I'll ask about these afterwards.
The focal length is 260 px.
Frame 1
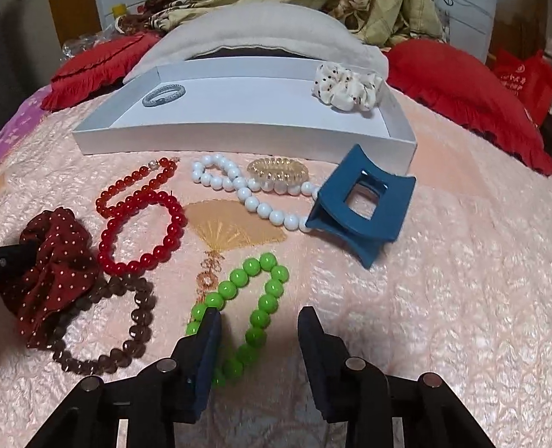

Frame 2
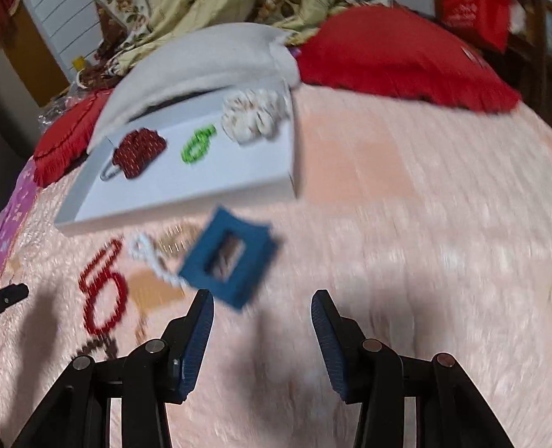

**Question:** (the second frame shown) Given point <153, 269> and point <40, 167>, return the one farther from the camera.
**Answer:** point <40, 167>

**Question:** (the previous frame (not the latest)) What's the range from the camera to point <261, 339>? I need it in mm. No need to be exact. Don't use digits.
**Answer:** one hundred fifteen millimetres

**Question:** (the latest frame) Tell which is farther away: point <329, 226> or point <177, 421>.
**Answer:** point <329, 226>

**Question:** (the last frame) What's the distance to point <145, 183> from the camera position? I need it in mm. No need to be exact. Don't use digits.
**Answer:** two hundred ninety-seven millimetres

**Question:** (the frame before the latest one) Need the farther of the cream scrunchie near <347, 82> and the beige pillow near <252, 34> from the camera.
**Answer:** the beige pillow

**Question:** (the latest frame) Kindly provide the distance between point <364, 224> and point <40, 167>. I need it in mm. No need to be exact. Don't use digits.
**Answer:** six hundred sixty-five millimetres

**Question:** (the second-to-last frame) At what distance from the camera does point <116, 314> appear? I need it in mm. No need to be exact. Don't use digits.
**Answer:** one hundred nineteen millimetres

